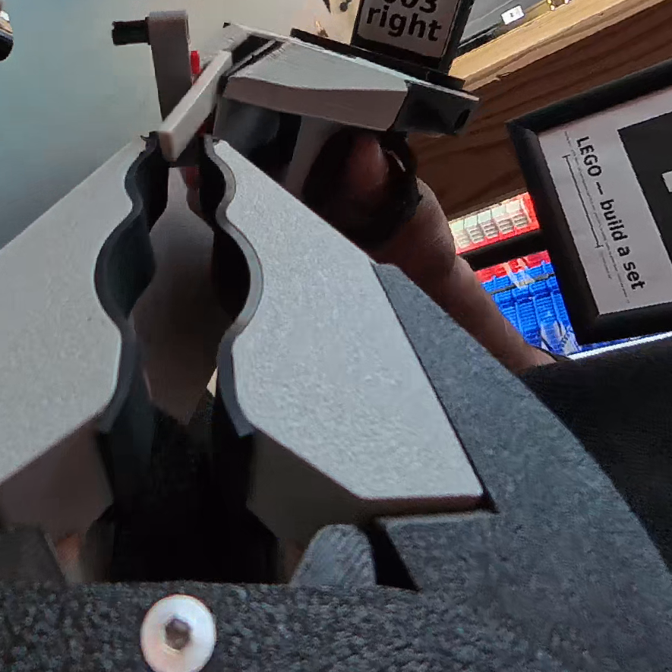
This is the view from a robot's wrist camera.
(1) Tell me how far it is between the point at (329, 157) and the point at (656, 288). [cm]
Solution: 52.4 cm.
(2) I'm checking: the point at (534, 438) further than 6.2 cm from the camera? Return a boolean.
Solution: True
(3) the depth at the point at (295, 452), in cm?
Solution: 7.3 cm.
